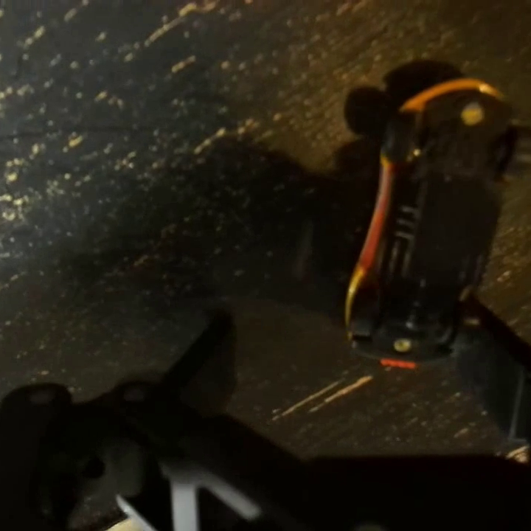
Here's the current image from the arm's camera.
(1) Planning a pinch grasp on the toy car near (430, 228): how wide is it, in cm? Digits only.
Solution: 3.0
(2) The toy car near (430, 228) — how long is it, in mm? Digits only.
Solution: 72
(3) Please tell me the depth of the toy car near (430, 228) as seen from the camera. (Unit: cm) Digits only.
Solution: 12.9
